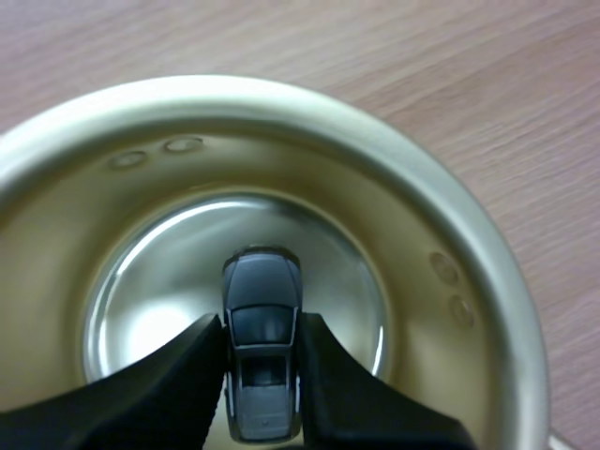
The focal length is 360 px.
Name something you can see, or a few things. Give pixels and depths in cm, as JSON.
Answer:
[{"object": "grey car", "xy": [262, 296], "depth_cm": 10.7}]

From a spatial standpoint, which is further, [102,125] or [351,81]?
[351,81]

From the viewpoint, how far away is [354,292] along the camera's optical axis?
154 millimetres

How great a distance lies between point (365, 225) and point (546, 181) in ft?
0.304

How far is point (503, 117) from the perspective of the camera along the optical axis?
6.27 inches

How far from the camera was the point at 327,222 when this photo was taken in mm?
151

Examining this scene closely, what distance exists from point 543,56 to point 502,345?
13.7cm

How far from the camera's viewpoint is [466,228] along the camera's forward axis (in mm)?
91

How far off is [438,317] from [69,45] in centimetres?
17.4

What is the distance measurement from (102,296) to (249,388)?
0.253 ft

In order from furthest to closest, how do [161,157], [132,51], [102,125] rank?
1. [132,51]
2. [161,157]
3. [102,125]

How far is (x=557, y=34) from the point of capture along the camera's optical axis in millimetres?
161

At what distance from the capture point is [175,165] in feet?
0.372

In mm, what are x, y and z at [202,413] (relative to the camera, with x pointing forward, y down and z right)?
(97, 50, -27)

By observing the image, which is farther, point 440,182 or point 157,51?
point 157,51

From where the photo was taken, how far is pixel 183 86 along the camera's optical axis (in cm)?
8.4

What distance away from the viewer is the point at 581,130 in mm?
163

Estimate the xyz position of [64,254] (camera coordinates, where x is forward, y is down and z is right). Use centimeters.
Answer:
(12.0, 0.9, -8.0)
